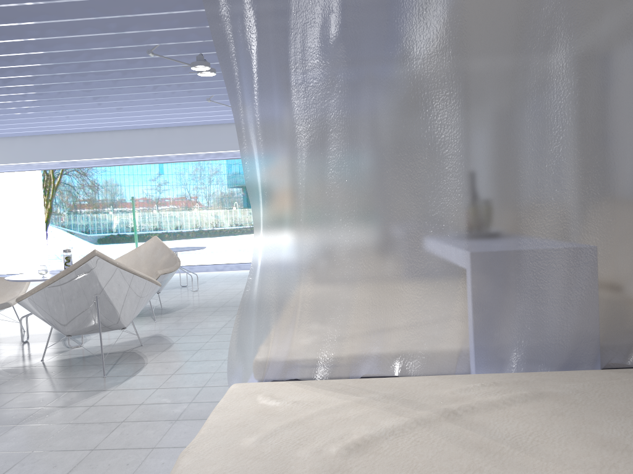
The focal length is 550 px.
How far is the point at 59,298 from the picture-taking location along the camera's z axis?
3294 mm

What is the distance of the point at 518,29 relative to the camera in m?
1.77

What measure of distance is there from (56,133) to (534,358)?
9195 millimetres

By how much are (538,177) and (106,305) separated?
2691 millimetres

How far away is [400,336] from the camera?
183 centimetres

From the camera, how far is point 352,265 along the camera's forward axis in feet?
5.81

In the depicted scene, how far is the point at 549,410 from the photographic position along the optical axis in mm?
1305

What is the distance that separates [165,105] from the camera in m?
7.63

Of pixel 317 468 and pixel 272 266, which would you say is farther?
pixel 272 266

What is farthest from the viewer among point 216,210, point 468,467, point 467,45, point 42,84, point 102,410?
point 216,210

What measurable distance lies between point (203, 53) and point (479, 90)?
156 inches

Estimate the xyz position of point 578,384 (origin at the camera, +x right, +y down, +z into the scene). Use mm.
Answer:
(706, 397, 1475)

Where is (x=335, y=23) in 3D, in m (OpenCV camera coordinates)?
(0.06, -0.67, 1.71)

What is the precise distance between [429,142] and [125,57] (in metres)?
4.27

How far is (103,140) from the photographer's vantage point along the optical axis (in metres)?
9.15

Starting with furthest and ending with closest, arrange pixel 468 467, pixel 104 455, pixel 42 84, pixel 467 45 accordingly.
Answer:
pixel 42 84, pixel 104 455, pixel 467 45, pixel 468 467

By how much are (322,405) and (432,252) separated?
638mm

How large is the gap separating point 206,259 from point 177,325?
6.33m

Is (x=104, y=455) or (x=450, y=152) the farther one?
(x=104, y=455)

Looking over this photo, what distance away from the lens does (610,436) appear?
45.7 inches

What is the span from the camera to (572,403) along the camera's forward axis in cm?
134

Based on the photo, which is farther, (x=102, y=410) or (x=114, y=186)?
(x=114, y=186)

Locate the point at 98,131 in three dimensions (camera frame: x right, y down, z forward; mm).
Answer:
(-3627, -1765, 9125)
